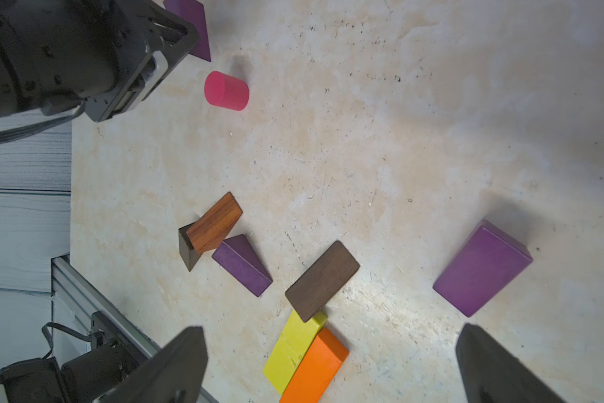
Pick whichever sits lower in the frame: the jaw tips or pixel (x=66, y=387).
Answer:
pixel (x=66, y=387)
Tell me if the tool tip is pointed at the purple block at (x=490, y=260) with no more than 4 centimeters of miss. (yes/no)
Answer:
no
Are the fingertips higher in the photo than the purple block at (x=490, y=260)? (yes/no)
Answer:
no
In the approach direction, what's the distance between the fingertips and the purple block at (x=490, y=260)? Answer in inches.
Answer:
approximately 2.3 inches
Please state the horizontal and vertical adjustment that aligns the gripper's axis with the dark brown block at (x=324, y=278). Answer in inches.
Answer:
0.4 inches left, then 3.2 inches down
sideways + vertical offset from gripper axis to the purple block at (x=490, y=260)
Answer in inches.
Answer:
3.6 inches right, then 0.8 inches down
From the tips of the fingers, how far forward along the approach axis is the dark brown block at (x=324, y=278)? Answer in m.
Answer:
approximately 0.104 meters
